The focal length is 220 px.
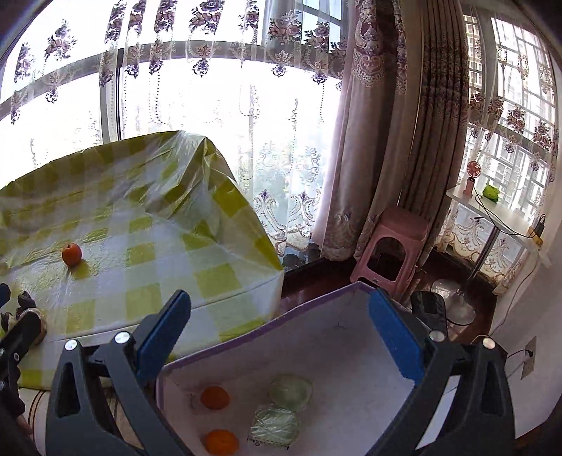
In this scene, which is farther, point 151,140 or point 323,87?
point 323,87

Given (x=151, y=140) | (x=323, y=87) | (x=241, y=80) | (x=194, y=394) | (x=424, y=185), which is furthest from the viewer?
(x=424, y=185)

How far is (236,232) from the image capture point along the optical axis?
0.334 meters

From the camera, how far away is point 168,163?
482 millimetres

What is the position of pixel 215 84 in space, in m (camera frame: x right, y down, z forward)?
(-0.230, -0.522, 0.617)

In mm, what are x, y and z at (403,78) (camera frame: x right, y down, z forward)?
(513, -633, 619)

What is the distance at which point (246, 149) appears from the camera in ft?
2.719

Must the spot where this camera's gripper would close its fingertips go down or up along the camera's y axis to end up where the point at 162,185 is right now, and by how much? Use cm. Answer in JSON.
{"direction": "up", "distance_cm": 14.2}

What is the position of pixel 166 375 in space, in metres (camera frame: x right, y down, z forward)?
(-0.121, 0.154, 0.168)

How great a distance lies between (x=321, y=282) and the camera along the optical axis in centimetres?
125.2

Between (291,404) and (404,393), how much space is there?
19.3cm

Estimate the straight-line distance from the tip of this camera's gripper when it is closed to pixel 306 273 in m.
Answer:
1.172

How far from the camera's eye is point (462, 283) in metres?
1.155

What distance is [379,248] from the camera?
124.2cm

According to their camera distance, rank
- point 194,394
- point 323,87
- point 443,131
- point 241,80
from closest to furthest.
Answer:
point 194,394 → point 241,80 → point 323,87 → point 443,131

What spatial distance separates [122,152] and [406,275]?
1.366 meters

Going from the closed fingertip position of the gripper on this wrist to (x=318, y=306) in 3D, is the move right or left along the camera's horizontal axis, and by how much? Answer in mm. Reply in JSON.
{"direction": "right", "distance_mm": 51}

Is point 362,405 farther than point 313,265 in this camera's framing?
No

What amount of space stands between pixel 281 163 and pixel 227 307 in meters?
0.808

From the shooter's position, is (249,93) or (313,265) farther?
(313,265)

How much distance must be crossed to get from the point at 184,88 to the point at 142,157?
10.96 inches

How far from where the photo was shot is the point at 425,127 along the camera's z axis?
3.350 ft

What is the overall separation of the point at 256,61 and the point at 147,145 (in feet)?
1.721

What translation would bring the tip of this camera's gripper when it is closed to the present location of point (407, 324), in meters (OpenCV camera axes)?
(0.051, 0.002, -0.058)

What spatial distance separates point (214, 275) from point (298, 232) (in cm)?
95.9

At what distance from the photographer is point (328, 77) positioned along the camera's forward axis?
807 mm
